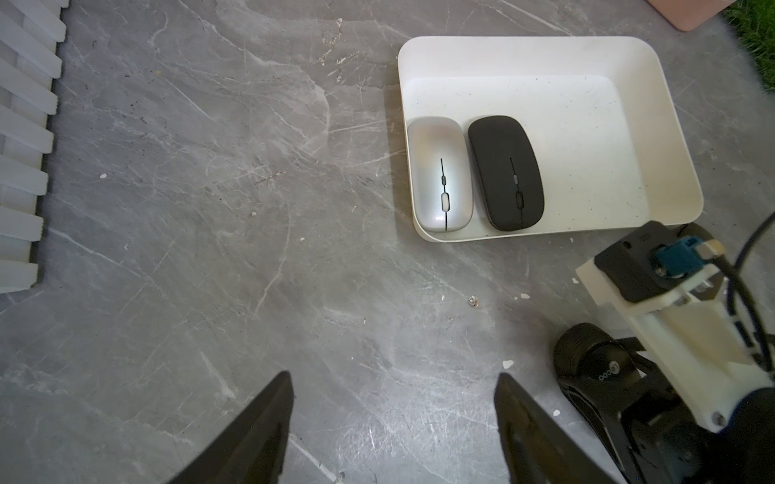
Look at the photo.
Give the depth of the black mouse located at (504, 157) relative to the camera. 25.8 centimeters.
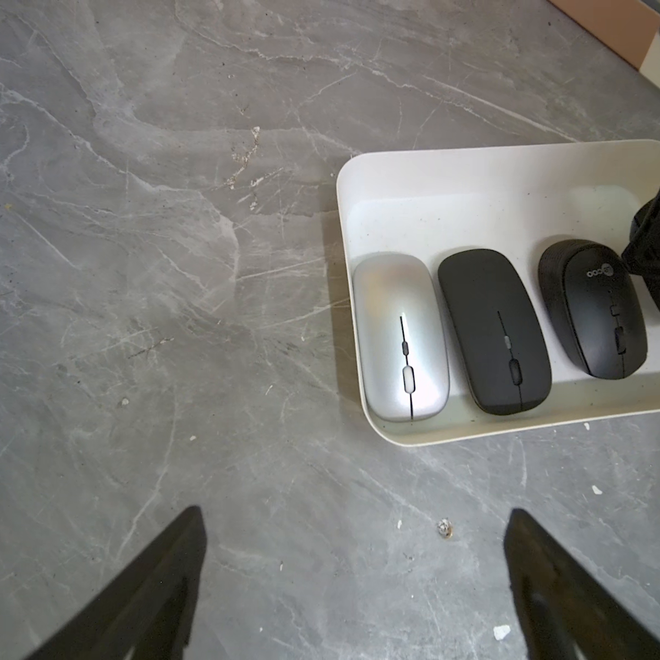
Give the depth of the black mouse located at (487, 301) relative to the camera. 25.1 centimeters.
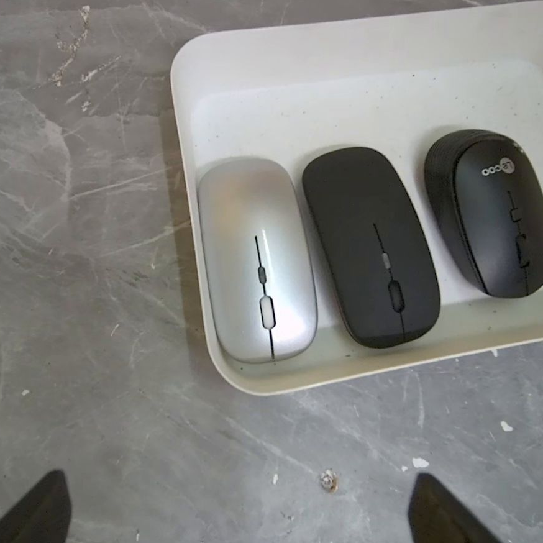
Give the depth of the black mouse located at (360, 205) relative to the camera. 23.4 centimeters.
